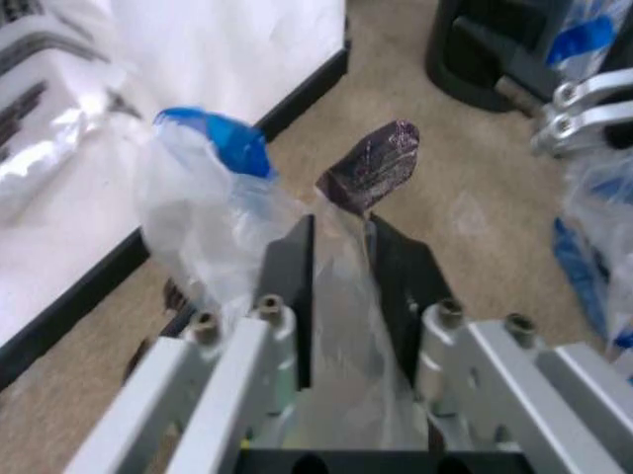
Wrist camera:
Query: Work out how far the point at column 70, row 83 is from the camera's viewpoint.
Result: From where the picture was taken, the point at column 70, row 83 is about 32.7cm away.
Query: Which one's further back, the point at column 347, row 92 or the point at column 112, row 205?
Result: Looking at the point at column 347, row 92 and the point at column 112, row 205, the one further back is the point at column 347, row 92.
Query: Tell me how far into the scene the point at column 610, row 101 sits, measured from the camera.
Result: The distance between the lens and the point at column 610, row 101 is 16.5cm.
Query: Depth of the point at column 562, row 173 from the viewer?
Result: The point at column 562, row 173 sits 57.8cm from the camera.
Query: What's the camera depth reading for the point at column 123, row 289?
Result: Measured from the camera, the point at column 123, row 289 is 49.7cm away.
